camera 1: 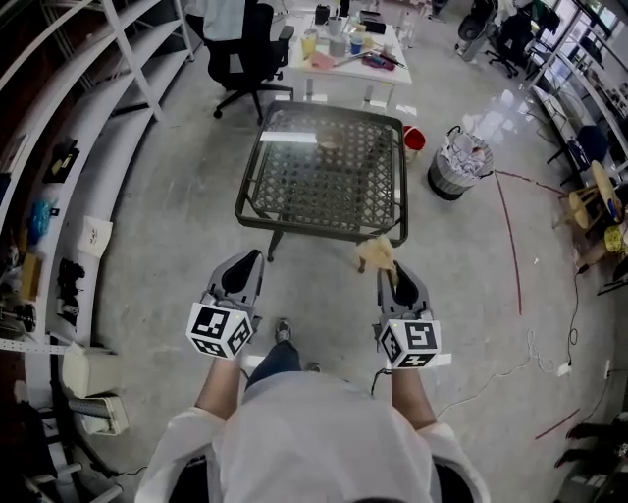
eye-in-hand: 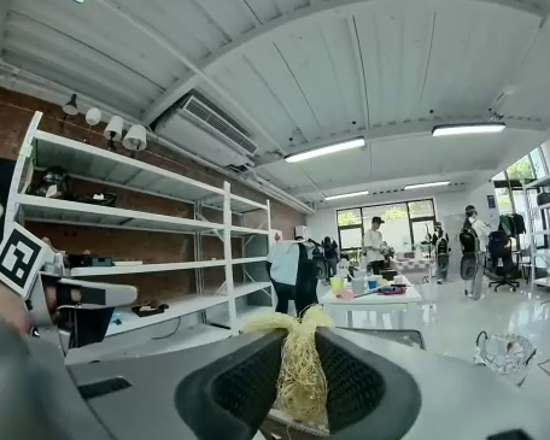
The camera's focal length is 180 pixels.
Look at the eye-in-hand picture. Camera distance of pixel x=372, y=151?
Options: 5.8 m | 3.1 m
3.1 m
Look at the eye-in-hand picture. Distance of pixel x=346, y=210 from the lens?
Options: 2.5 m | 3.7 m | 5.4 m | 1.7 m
5.4 m
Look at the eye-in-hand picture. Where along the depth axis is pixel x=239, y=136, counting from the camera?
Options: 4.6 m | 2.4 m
2.4 m
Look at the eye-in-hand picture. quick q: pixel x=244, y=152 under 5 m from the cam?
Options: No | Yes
Yes
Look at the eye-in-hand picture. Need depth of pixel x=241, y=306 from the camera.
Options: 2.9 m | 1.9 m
2.9 m
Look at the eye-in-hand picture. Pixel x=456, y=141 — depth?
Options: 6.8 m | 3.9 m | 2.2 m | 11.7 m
2.2 m
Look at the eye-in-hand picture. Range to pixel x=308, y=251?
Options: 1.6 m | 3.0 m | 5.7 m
1.6 m
